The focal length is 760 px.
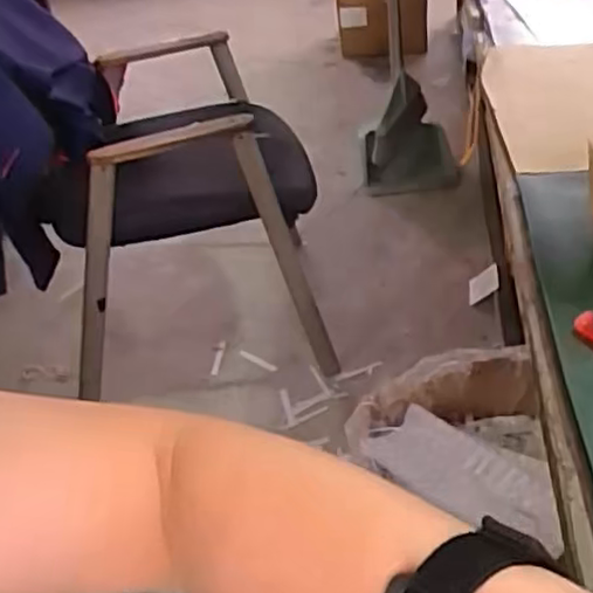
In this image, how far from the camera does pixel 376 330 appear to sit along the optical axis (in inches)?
73.49

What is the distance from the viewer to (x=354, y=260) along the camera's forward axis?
6.758ft

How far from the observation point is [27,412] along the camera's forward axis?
0.974 ft

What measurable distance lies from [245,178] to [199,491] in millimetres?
1208

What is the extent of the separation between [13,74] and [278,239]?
0.53 metres

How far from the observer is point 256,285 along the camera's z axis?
2314 mm

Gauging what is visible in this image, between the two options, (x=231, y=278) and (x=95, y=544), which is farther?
(x=231, y=278)

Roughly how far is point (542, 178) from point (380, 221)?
1.43 metres

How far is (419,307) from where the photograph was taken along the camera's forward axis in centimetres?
188.6

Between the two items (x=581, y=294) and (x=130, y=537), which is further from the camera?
(x=581, y=294)

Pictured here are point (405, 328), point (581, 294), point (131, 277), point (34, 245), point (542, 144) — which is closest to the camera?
point (581, 294)

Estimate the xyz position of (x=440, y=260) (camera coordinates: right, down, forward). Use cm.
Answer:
(39.3, -9.8, 201.9)

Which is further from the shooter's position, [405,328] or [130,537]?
[405,328]

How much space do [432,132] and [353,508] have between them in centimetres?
236.6

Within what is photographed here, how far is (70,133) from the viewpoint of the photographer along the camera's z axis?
1640 millimetres

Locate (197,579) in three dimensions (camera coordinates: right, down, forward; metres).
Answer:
(-0.035, 0.104, 0.286)

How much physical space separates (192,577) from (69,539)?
46 mm

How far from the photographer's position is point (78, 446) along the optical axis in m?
0.29

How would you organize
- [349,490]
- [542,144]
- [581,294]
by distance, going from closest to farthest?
1. [349,490]
2. [581,294]
3. [542,144]

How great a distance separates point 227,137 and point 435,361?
0.56 meters

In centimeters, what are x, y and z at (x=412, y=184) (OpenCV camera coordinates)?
(37.7, -36.0, 240.5)

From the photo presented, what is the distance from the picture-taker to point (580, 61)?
1024 mm

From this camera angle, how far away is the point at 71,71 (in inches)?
63.44
